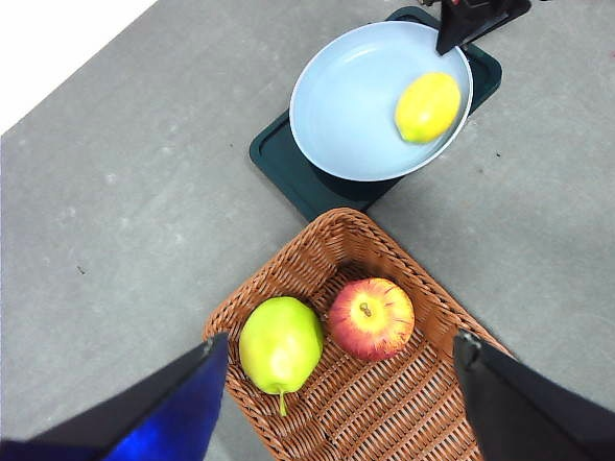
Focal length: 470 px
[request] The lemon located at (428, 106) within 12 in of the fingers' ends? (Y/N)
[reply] N
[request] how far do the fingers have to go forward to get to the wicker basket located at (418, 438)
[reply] 9 in
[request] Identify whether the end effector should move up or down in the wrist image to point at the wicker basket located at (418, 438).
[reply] Down
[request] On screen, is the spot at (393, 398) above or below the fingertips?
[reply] Below
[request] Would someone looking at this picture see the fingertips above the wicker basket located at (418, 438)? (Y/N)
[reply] Y
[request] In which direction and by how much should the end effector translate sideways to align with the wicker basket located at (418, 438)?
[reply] Right: 3 in
